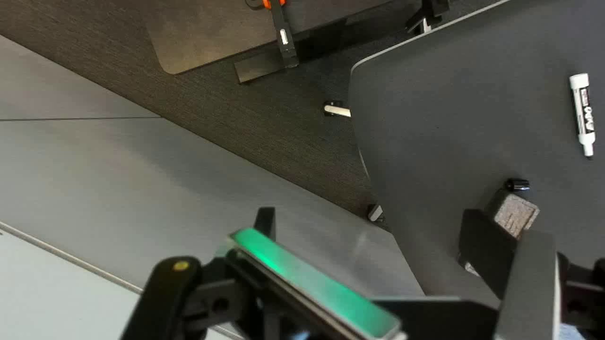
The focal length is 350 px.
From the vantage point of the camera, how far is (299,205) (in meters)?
1.05

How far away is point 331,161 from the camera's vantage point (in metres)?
1.29

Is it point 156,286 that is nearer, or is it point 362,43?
point 156,286

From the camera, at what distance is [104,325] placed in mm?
319

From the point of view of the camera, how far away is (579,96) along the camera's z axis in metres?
0.47

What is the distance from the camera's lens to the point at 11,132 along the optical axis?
22.75 inches

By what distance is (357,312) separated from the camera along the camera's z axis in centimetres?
7.9

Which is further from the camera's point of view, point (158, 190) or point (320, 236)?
point (320, 236)

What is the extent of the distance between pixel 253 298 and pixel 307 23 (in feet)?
1.45

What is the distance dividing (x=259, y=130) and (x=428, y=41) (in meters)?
0.88

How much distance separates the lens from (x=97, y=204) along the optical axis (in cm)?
50.3

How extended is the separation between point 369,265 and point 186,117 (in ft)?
2.81

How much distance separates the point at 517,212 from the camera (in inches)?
19.32

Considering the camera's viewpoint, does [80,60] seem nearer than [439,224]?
No

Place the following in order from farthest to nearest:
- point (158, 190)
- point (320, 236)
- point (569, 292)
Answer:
point (320, 236) → point (158, 190) → point (569, 292)

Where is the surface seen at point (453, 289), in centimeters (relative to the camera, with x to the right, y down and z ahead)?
(23.2, 18.4, 54.0)

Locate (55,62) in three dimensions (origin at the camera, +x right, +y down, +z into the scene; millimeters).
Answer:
(-894, -393, 1248)

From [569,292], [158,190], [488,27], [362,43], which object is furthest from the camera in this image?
[362,43]

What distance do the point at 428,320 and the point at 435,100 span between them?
0.45 metres

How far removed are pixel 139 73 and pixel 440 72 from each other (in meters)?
1.12

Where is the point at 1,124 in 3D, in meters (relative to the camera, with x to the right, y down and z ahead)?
(-0.512, -0.080, 0.587)

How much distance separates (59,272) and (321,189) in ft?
3.33

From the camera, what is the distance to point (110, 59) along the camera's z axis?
49.04 inches
